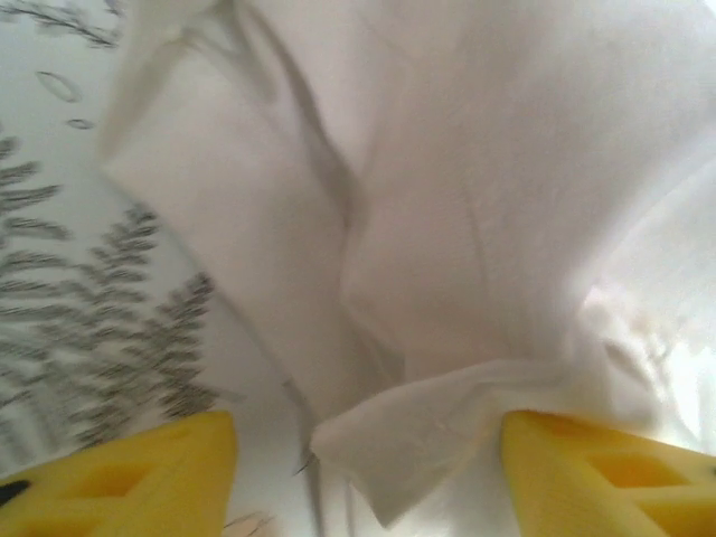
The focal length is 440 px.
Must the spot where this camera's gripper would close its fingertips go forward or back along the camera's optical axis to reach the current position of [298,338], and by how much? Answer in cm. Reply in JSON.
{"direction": "forward", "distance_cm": 2.0}

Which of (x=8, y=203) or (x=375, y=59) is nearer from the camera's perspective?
(x=8, y=203)

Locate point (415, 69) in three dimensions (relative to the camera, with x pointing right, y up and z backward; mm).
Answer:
(14, 53, -115)

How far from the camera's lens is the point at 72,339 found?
3.55 inches

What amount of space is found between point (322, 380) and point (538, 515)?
0.058 metres

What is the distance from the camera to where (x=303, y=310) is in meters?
0.115

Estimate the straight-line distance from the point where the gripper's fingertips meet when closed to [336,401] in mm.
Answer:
23

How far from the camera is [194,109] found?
0.111 meters

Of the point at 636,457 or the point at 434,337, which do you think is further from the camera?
the point at 434,337

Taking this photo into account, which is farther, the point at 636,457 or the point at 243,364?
the point at 243,364

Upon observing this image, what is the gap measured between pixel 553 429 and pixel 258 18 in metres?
0.119

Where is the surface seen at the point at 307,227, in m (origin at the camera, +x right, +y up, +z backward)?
(-0.015, 0.011, -0.118)

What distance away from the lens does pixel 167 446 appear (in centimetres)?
7.5

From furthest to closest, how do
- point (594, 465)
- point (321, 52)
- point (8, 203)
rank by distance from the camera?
1. point (321, 52)
2. point (8, 203)
3. point (594, 465)

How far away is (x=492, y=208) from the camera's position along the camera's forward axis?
0.344 ft

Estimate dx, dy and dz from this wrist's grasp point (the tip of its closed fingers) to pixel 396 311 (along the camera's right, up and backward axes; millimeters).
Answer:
(7, 24, -13)

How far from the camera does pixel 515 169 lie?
0.109m

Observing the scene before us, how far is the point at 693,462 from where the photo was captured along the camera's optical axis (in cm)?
6.6

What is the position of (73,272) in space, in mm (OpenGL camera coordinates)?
(-62, -1, -92)

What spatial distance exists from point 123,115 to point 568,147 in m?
0.111

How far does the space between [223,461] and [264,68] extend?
9.5 centimetres

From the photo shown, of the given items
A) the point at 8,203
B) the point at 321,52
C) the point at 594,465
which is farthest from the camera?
the point at 321,52

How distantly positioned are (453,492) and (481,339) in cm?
3.7

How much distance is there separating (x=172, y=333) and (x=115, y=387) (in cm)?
1.6

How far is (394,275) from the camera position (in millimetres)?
106

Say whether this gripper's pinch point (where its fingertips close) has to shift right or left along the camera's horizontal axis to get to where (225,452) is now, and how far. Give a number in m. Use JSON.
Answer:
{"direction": "left", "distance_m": 0.029}

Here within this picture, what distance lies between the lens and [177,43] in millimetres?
112
